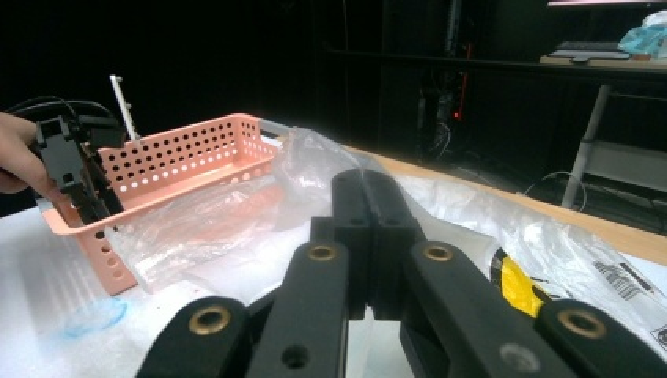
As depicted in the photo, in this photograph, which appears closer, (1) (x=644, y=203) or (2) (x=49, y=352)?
(2) (x=49, y=352)

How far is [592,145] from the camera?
1.38 m

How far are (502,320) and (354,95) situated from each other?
1.69 meters

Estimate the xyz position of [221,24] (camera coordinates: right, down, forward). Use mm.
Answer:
(-375, -550, 1141)

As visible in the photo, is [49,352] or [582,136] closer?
[49,352]

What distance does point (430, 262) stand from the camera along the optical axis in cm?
6.9

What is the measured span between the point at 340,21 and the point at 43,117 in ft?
4.40

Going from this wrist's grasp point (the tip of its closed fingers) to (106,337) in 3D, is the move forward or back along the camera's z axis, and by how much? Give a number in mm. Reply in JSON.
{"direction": "forward", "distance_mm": 168}

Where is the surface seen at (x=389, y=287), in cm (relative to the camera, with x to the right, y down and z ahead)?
(1.4, 2.4, 8.3)

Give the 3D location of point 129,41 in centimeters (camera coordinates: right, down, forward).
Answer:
(-56.5, -40.9, 94.4)

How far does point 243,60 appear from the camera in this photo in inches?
48.66

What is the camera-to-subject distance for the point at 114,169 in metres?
0.47

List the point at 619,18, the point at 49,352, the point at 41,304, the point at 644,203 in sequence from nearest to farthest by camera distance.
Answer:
the point at 49,352, the point at 41,304, the point at 619,18, the point at 644,203

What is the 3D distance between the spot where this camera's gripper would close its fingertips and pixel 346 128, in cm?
162.2

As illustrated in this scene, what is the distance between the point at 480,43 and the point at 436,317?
7.039 ft

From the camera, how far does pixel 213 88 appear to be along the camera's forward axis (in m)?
1.18

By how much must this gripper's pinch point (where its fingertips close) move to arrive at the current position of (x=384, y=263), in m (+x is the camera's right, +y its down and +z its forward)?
(0.004, 0.011, -0.030)

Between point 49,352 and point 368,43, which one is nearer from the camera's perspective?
point 49,352

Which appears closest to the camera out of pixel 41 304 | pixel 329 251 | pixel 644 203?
pixel 329 251

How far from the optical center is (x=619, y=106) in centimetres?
131.6

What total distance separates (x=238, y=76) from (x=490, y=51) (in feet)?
4.57

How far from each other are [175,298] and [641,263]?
1.461 ft

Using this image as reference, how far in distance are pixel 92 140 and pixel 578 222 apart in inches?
22.71

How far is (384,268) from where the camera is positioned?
82 mm

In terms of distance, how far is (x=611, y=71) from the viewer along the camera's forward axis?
2.727ft

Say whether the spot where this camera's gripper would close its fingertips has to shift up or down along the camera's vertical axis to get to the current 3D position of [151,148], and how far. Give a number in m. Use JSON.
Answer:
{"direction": "up", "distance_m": 0.064}

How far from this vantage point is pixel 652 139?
50.47 inches
